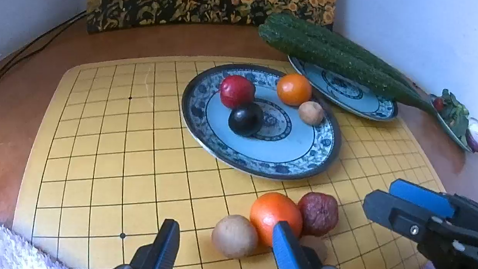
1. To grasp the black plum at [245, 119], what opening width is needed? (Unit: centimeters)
Around 3.0 cm across.
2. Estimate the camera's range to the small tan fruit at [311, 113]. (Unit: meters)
Roughly 0.206 m.
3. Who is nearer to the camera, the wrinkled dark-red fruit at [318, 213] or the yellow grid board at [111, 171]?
I'd say the wrinkled dark-red fruit.
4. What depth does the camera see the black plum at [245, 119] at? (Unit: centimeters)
That's 18.1 cm.
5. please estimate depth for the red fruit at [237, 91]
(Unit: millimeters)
Close to 194 mm.
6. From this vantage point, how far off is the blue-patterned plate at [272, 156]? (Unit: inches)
Maybe 7.4 in.
